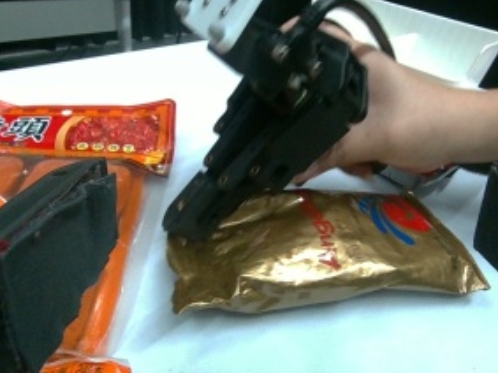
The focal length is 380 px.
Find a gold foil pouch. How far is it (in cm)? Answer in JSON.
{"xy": [326, 248], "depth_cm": 20.9}
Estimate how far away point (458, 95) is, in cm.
23.3
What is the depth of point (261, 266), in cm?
19.5
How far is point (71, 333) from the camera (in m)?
0.168
